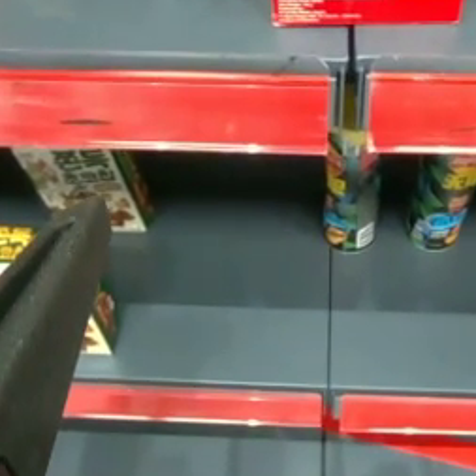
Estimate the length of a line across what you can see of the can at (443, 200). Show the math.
Physical size ≈ 6.1 cm
Edge pixels: (415, 193), (468, 206)
Size in the image = √((468 - 415)² + (206 - 193)²) = 55 px
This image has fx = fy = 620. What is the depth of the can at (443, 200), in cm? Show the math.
Depth = focal length × physical size / size in the image = 620 × 6.1 / 55 = 68.8 cm
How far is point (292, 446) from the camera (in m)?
1.042
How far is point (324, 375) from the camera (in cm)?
66.3
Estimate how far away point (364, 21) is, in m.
0.325
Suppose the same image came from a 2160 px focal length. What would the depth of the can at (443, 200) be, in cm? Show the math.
Depth = focal length × physical size / size in the image = 2160 × 6.1 / 55 = 239.6 cm
